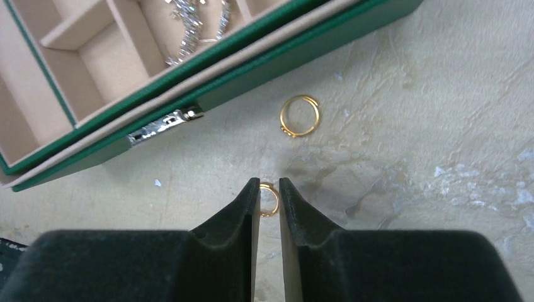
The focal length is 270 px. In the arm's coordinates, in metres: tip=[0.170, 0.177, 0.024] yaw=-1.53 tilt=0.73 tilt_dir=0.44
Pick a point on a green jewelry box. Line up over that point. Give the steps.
Green jewelry box: pixel (299, 28)
Going straight down, the gripper lands at: (278, 174)
Gap right in the picture ~ 0.026 m
Gap up in the picture ~ 0.068 m
Picture right, in the arm's axes = (cos(yaw), sin(yaw)) = (cos(-1.53), sin(-1.53)) = (0.041, -0.999)
Picture up, in the arm's axes = (-sin(yaw), cos(yaw)) = (0.999, 0.041)
Move = gap right * picture right + gap up * picture up = 0.026 * (0.041, -0.999) + 0.068 * (0.999, 0.041) = (0.069, -0.023) m
Target = tip + move = (0.170, 0.177) + (0.069, -0.023) = (0.239, 0.154) m
Distance to move = sqrt(0.069**2 + (-0.023)**2) = 0.073 m
Lined up before moving (within 0.02 m)? 0.073 >= 0.02, so no
